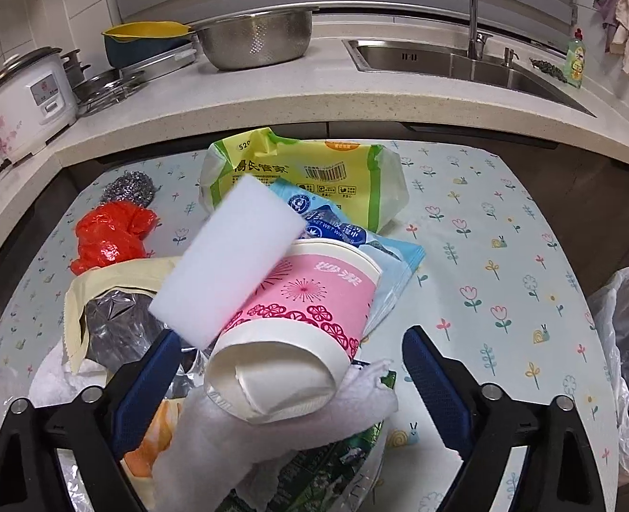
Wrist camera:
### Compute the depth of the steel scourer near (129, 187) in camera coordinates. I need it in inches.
12.1 inches

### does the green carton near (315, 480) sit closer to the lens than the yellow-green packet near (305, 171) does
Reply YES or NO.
YES

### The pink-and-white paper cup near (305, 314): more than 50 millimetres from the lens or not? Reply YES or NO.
YES

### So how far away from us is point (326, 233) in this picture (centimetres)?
19.1 centimetres

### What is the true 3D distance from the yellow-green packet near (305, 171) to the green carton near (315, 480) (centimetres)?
20.7 centimetres

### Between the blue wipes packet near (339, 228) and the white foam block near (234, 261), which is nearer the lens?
The white foam block

